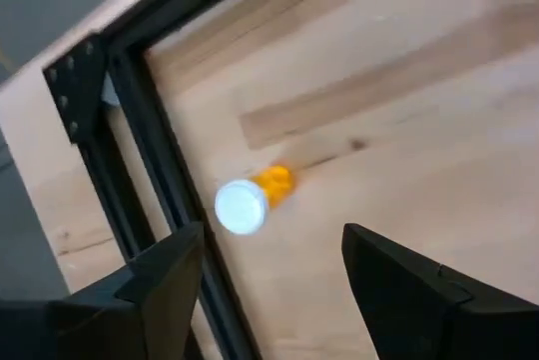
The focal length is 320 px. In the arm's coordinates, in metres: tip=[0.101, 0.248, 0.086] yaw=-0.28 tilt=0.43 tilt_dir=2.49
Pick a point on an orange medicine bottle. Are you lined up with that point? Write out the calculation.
Orange medicine bottle: at (271, 184)
Spot straight below the gripper: (328, 185)
Offset right in the image ≈ -0.027 m
Offset up in the image ≈ 0.004 m
Image right, in the arm's axes = (cos(yaw), sin(yaw)) = (cos(-0.28), sin(-0.28)) = (0.961, -0.276)
Image up, in the arm's axes = (-sin(yaw), cos(yaw)) = (0.276, 0.961)
Move = offset right * image right + offset up * image up = -0.027 * (0.961, -0.276) + 0.004 * (0.276, 0.961) = (-0.025, 0.011) m
New position = tip + move = (0.101, 0.248) + (-0.025, 0.011) = (0.076, 0.259) m
Distance to move = sqrt((-0.025)^2 + 0.011^2) = 0.027 m
Lined up (within 0.02 m)? 0.027 >= 0.02, so no
